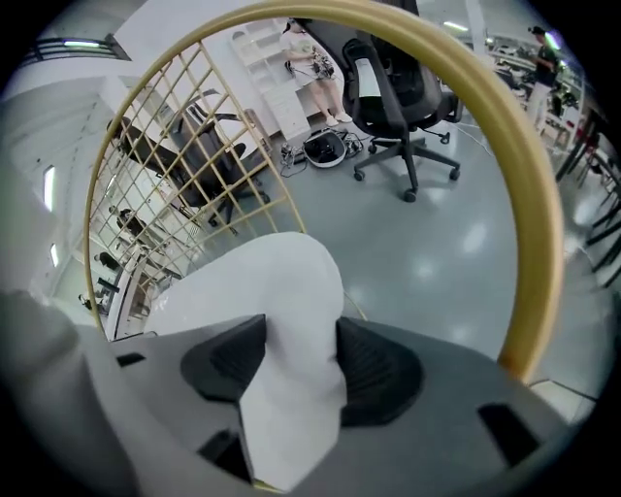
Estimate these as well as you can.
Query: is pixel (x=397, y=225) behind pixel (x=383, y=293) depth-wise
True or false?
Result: True
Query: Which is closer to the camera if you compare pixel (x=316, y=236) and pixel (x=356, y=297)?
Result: pixel (x=356, y=297)
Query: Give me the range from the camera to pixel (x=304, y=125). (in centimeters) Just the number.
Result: 170
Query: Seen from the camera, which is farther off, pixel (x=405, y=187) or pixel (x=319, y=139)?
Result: pixel (x=319, y=139)
